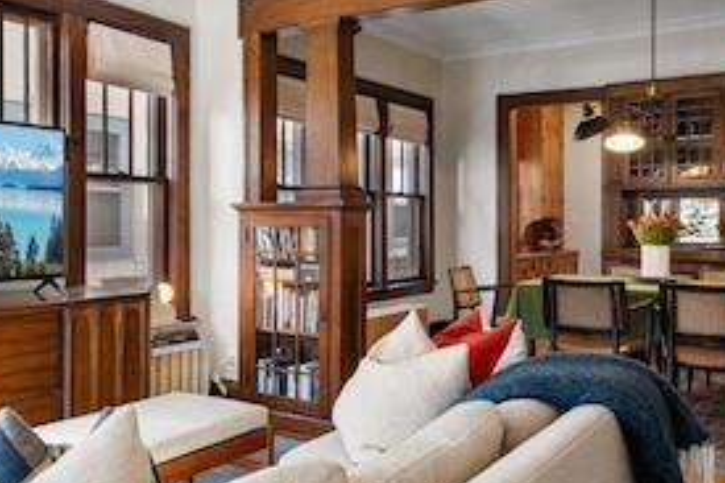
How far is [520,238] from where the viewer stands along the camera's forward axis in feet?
26.8

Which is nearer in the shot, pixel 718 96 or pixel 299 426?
pixel 299 426

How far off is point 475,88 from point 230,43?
3.40 m

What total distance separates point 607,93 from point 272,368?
13.3 ft

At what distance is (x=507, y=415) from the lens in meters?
2.19

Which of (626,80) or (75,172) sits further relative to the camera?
(626,80)

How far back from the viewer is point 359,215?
4.79 meters

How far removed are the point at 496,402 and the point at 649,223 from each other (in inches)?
146

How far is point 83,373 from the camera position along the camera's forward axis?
365cm

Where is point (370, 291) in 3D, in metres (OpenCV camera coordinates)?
(0.04, 0.41, 6.75)

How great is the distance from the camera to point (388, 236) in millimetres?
7195

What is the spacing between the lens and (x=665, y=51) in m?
7.08

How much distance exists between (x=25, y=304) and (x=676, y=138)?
19.1 ft

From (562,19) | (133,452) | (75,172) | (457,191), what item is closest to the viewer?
(133,452)

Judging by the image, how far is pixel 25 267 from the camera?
147 inches

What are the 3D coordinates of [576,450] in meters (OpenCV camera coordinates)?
(0.49, 0.49, 2.01)

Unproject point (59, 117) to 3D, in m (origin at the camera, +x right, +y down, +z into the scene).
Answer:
(-1.64, -0.67, 4.19)

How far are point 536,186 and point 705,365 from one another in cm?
431

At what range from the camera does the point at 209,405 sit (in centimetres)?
317

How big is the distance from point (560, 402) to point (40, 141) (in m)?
2.73

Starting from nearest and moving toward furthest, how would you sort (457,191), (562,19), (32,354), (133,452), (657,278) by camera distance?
(133,452)
(32,354)
(657,278)
(562,19)
(457,191)

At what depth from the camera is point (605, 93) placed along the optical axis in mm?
7267
